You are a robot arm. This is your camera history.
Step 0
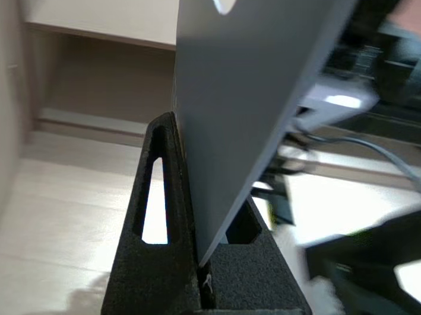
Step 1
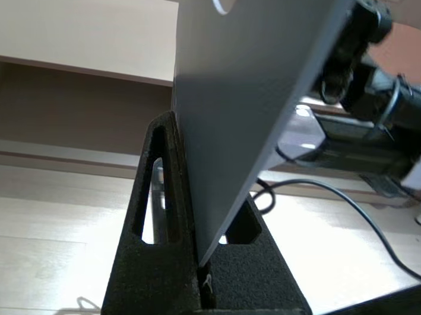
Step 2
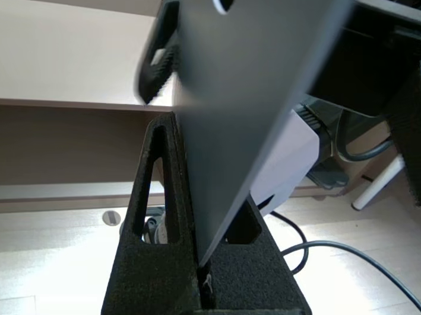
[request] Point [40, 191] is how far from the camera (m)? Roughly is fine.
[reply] 1.0 m
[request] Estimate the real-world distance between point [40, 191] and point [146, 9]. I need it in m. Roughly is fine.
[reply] 0.6 m
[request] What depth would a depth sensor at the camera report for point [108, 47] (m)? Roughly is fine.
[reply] 0.9 m
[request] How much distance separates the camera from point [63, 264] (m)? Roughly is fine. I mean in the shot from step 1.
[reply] 0.9 m
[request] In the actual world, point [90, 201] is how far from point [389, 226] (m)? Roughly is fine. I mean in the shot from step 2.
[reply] 1.0 m
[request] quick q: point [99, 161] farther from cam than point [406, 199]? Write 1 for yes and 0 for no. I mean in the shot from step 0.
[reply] 0
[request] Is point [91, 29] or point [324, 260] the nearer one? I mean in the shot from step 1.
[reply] point [91, 29]
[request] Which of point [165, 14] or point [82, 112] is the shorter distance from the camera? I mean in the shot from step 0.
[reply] point [165, 14]
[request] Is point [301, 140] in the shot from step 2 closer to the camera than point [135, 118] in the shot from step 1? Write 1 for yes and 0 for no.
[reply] 1
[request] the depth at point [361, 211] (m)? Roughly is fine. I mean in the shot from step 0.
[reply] 1.2 m
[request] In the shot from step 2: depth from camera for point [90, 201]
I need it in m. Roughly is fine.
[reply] 1.0 m
